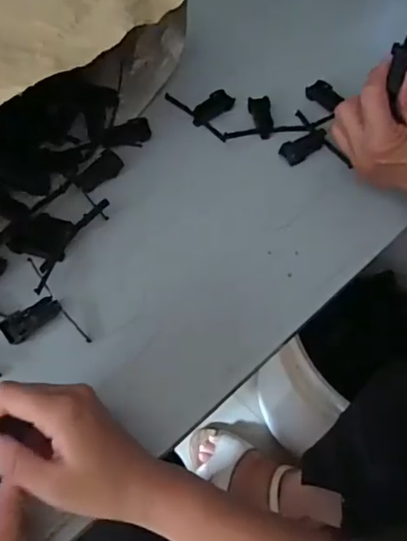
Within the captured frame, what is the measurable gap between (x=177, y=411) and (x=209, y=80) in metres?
0.585

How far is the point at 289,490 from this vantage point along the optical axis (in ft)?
2.595

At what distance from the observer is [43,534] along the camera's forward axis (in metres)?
0.347

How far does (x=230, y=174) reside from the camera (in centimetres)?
50.3

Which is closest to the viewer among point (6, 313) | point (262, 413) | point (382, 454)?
point (6, 313)

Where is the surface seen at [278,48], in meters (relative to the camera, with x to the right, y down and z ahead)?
(0.108, -0.323, 0.782)

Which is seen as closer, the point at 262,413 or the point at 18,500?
the point at 18,500

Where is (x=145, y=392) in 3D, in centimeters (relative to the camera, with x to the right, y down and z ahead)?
(-4.4, 9.1, 39.7)

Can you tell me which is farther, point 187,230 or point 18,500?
point 187,230

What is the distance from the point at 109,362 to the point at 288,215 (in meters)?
0.204

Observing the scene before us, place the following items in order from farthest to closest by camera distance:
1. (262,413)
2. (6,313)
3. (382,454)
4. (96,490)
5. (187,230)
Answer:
1. (262,413)
2. (382,454)
3. (187,230)
4. (6,313)
5. (96,490)

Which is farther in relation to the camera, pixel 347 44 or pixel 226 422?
pixel 226 422

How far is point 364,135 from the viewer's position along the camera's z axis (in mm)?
445

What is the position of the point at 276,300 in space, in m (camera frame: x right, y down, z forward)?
(0.059, 0.025, 0.444)

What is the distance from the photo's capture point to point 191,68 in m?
0.810

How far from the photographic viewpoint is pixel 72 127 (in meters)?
0.509

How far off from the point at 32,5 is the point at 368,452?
0.541 meters

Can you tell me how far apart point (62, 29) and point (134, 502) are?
1.228ft

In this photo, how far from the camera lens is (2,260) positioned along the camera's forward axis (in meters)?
0.439

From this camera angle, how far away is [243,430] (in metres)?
0.947

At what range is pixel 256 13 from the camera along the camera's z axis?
780 millimetres

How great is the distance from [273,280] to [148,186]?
0.145 m

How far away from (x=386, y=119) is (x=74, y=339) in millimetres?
301
